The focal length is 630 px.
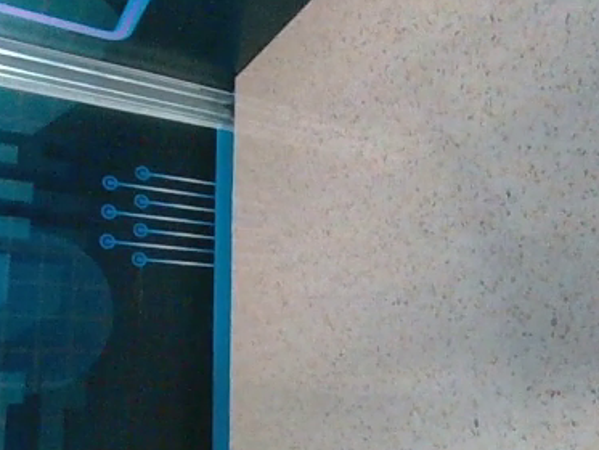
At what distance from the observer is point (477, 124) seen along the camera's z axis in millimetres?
410

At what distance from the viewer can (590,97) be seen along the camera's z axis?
0.34 metres

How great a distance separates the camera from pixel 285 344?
1.999 feet

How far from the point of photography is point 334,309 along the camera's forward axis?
0.54 meters

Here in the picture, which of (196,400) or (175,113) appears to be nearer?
(196,400)

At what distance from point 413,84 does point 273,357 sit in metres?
0.30

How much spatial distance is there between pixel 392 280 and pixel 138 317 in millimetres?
398

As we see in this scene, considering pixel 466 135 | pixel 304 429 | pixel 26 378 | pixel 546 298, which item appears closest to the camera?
pixel 546 298

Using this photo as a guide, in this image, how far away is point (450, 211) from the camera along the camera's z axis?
422 mm

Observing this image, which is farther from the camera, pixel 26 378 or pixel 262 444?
pixel 26 378

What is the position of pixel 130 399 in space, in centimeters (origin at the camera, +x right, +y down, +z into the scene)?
(-19.7, 20.5, 73.5)

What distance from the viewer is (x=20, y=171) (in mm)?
736

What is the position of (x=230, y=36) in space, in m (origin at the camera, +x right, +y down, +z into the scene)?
(-0.076, -0.209, 0.719)

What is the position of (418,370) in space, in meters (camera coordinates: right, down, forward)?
(0.083, 0.102, 0.431)

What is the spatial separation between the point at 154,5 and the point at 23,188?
0.26 metres

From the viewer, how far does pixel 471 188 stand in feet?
1.33

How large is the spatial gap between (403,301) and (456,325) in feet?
0.19

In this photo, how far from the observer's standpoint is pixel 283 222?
0.64m

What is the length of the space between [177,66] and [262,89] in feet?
0.42

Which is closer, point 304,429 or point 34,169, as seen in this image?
point 304,429

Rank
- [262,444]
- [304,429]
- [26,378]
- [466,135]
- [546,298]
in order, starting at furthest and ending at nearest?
[26,378] → [262,444] → [304,429] → [466,135] → [546,298]

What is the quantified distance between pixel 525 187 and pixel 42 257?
559 millimetres

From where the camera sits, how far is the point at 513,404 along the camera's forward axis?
353mm
